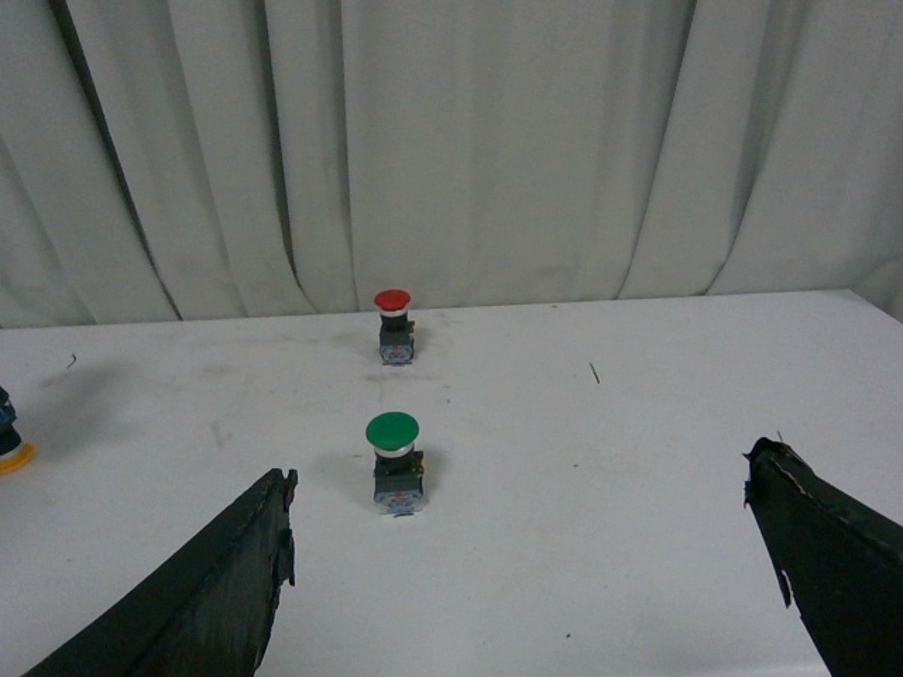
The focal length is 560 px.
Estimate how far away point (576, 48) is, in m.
0.547
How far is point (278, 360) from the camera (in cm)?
62.9
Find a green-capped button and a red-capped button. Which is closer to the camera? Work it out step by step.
Green-capped button: pixel (392, 430), depth ~ 40.4 cm
Red-capped button: pixel (392, 299), depth ~ 58.7 cm
Depths: 40.4 < 58.7
Answer: green-capped button
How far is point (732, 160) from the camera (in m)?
0.621
